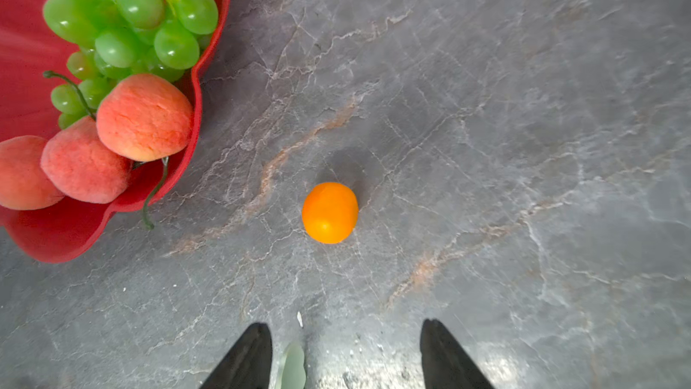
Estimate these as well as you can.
### Were the peach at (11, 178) swapped with the small orange at (332, 207), would the peach move toward the left side of the frame?
No

### If the peach slides right in the image, does the sideways gap between it and the small orange at (332, 207) get smaller?
Yes

